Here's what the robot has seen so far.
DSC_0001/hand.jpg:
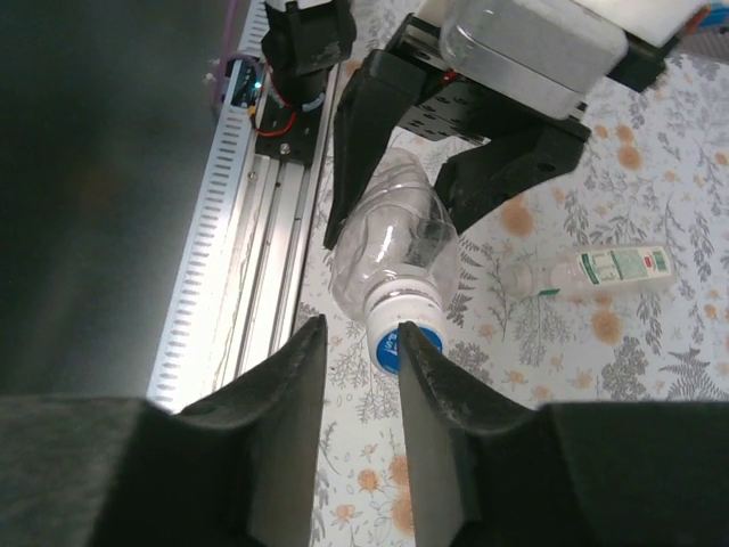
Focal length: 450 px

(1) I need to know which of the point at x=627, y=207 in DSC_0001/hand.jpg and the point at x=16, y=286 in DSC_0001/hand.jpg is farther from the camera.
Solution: The point at x=627, y=207 in DSC_0001/hand.jpg is the farther one.
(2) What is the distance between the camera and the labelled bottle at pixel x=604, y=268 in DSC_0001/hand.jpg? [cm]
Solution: Maybe 51.0 cm.
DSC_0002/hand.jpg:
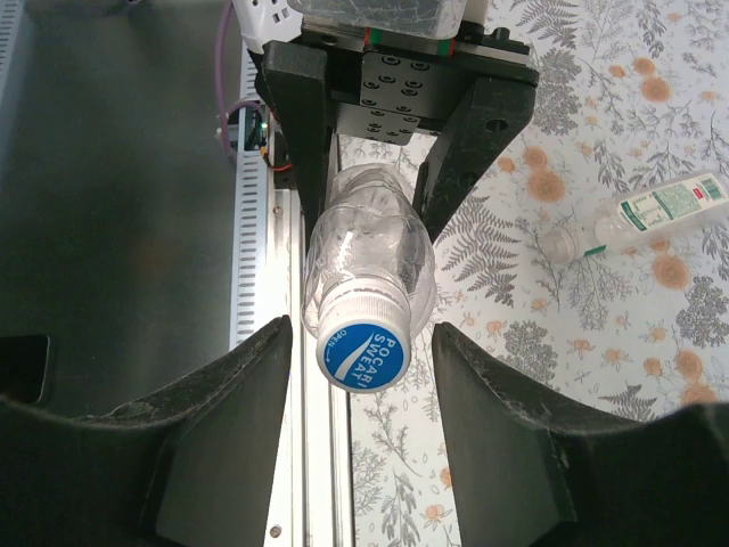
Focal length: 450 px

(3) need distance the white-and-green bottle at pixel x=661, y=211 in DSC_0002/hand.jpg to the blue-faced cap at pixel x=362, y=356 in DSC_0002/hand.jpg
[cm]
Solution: About 47.5 cm apart.
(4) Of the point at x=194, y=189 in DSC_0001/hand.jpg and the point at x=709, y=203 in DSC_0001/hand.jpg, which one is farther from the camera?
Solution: I think the point at x=709, y=203 in DSC_0001/hand.jpg.
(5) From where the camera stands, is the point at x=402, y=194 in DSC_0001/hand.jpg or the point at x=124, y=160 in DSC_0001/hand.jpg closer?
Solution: Looks like the point at x=402, y=194 in DSC_0001/hand.jpg.
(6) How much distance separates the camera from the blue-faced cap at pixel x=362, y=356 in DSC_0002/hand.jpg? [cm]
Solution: Depth: 13.4 cm.
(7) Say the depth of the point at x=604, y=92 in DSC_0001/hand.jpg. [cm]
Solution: Its depth is about 67.2 cm.
